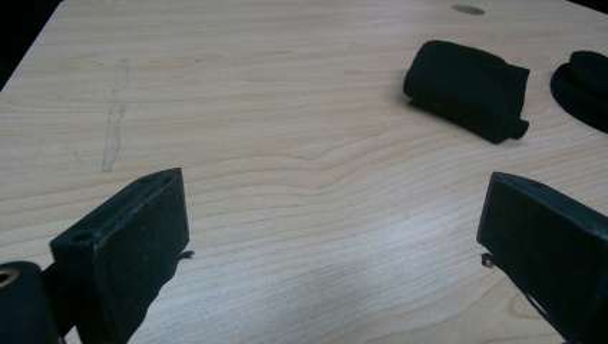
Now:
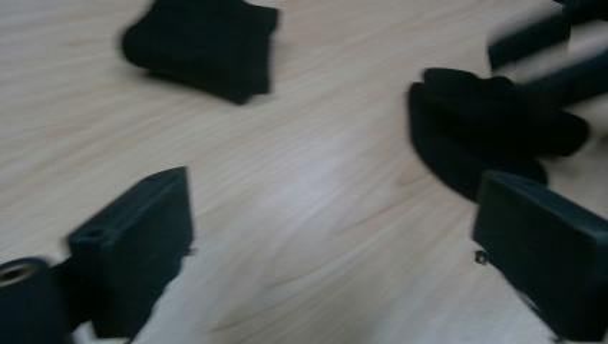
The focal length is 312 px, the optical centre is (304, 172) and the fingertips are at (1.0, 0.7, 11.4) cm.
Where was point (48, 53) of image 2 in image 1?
[335, 76]
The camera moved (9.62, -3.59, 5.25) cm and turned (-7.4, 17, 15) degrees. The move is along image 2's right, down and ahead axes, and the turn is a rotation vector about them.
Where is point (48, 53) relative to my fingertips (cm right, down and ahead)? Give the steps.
Match in image 1: (335, 76)
Lens distortion: small
Corrected for the turn = (335, 76) rotated by (7.4, -17, -15) degrees = (208, 34)
Parallax in x = 208 − 48 = 160 px
Pixels from centre = 208 − 304 = -96 px
Depth = (focal length × move right − pixels from centre × move ahead) / parallax = (312 × 9.62 − (-96) × 5.25) / 160 = (3001.44 − (-504)) / 160 = 3505.44 / 160 = 21.9 cm
Right of the camera ≈ -18.2 cm
Down from the camera ≈ -8.4 cm
From the fingertips = (right, down, depth) − fingertips = (-18.2, -8.4, 21.9) − (1.0, 0.7, 11.4) = (-19.2, -9.1, 10.5) cm
Between the fingers? no
